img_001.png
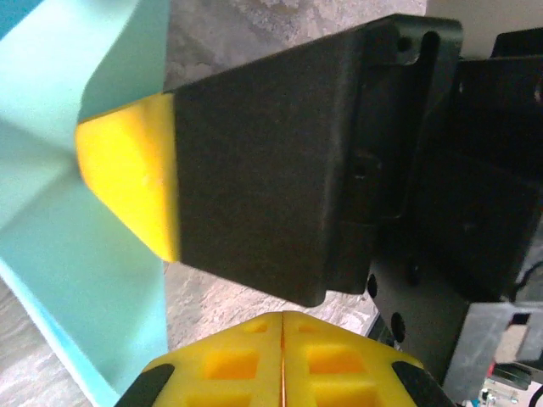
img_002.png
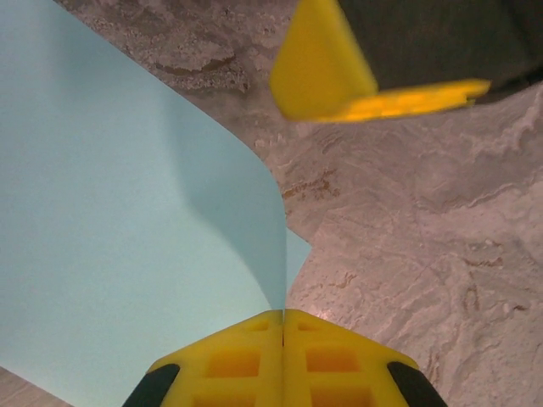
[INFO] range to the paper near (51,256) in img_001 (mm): 86
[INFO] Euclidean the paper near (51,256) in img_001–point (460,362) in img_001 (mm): 97
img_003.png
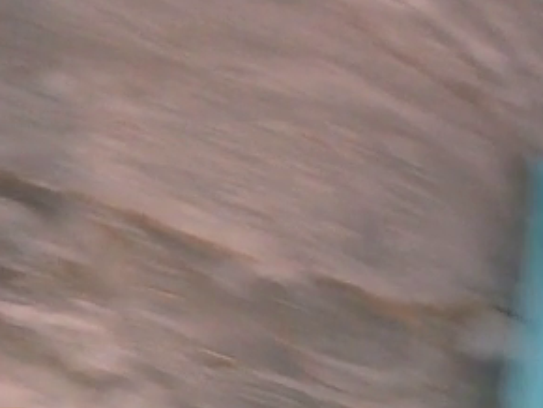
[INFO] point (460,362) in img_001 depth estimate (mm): 60
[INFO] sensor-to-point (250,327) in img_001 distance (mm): 80
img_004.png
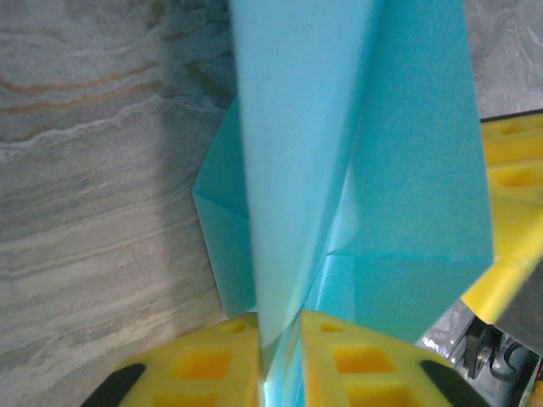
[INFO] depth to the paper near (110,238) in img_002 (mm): 126
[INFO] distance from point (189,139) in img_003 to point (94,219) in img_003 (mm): 43
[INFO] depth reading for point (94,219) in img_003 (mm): 260
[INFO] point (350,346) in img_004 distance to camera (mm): 70
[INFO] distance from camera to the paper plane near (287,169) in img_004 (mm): 75
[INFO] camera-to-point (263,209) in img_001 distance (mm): 67
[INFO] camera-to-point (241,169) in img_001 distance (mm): 64
